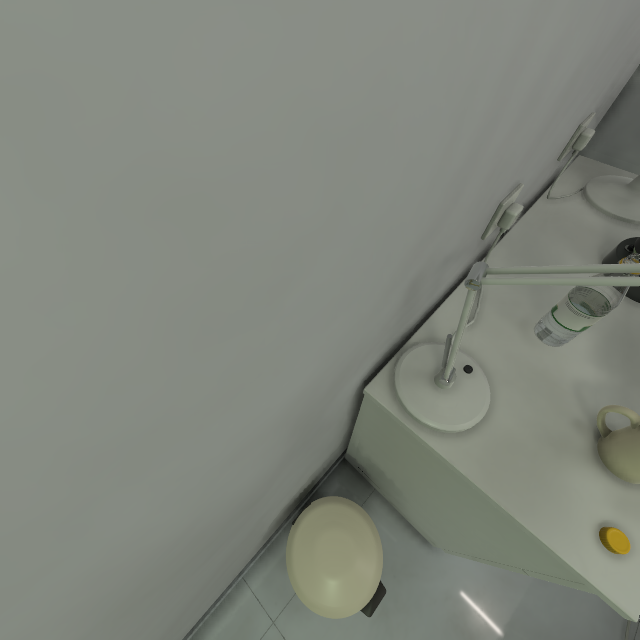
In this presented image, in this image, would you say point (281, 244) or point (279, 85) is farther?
point (281, 244)

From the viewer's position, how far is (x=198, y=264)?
0.13 metres

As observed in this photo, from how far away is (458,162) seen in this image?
0.909 feet

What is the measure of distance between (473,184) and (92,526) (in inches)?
18.03

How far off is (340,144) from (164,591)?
0.56 meters

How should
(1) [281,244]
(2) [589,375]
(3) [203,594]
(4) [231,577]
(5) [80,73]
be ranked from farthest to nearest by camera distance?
(4) [231,577], (3) [203,594], (2) [589,375], (1) [281,244], (5) [80,73]

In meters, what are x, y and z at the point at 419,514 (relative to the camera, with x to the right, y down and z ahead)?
(0.301, 0.588, 0.916)

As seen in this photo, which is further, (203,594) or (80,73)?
(203,594)

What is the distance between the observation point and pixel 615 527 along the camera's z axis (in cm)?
43.9

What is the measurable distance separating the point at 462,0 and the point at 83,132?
18.9cm

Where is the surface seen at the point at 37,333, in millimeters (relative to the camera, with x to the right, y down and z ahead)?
(-90, 4, 96)

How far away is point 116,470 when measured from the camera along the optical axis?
17.0cm

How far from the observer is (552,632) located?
94.7 centimetres

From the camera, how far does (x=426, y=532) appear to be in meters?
1.00

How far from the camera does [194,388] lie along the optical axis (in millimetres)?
179

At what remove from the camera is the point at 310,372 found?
318mm

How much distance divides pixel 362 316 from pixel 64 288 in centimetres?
27.4

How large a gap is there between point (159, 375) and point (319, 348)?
0.544ft

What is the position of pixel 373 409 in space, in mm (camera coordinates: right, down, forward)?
(111, 185, 626)

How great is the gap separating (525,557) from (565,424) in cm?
25.2

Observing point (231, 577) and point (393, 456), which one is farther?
point (231, 577)

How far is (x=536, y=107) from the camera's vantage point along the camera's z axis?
357 millimetres

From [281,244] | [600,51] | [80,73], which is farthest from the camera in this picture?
[600,51]
